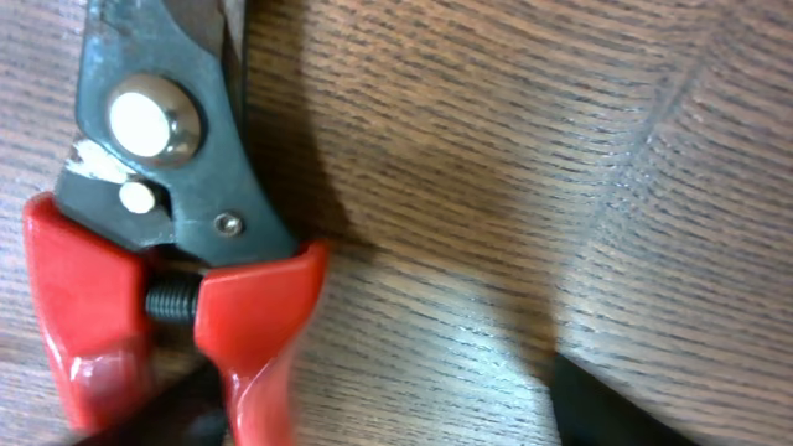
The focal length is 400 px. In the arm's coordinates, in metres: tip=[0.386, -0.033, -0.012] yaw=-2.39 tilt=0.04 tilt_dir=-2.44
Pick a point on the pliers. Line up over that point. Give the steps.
Pliers: at (161, 243)
Spot straight below the gripper: (391, 362)
Offset right in the picture ~ -0.042 m
Offset up in the picture ~ 0.038 m
Picture right, in the arm's axes = (cos(yaw), sin(yaw)) = (cos(-2.39), sin(-2.39)) = (-0.731, -0.683)
Picture up, in the arm's axes = (-sin(yaw), cos(yaw)) = (0.683, -0.731)
Move = offset right * picture right + offset up * picture up = -0.042 * (-0.731, -0.683) + 0.038 * (0.683, -0.731) = (0.057, 0.001) m
Goal = tip + move = (0.386, -0.033) + (0.057, 0.001) = (0.443, -0.032) m
Distance to move = sqrt(0.057**2 + 0.001**2) = 0.057 m
Already lined up (within 0.02 m)? 0.057 >= 0.02, so no
